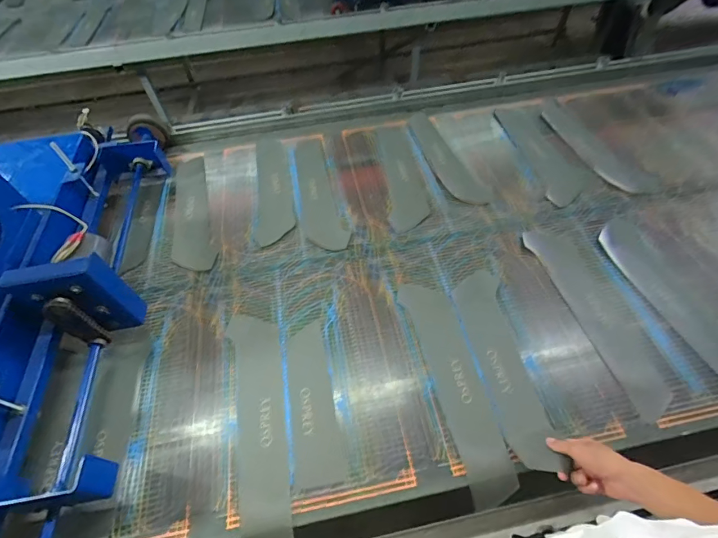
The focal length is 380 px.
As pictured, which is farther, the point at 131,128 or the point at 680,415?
the point at 131,128

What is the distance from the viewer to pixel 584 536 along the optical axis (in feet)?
1.398

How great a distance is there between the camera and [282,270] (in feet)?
3.057

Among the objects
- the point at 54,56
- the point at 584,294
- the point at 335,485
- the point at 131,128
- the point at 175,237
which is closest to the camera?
the point at 335,485

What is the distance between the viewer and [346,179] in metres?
1.106

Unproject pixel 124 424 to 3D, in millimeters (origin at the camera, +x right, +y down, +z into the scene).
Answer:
(-454, 300, 726)

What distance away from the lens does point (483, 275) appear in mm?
925

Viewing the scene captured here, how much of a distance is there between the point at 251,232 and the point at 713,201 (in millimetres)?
1381

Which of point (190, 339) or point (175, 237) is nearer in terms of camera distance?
point (190, 339)

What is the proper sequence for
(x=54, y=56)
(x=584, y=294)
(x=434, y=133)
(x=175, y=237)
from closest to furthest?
(x=584, y=294)
(x=175, y=237)
(x=434, y=133)
(x=54, y=56)

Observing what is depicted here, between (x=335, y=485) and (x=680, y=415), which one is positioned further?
(x=680, y=415)

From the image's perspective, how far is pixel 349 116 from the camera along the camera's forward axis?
4.571 ft

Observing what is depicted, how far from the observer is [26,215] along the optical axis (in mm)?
789

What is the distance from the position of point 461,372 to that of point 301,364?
32.9 centimetres

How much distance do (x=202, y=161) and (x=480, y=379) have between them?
1.037 metres

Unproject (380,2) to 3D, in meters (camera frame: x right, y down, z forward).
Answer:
(0.115, -1.453, 2.049)

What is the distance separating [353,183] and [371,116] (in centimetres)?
49.6

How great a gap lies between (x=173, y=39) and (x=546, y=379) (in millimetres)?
2052

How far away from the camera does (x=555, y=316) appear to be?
86.4 cm

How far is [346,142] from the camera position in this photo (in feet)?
3.988

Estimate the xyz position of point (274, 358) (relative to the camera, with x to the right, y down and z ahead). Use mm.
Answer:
(-179, 189, 796)

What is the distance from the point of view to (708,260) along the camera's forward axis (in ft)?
3.281

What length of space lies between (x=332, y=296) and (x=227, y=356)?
263 millimetres
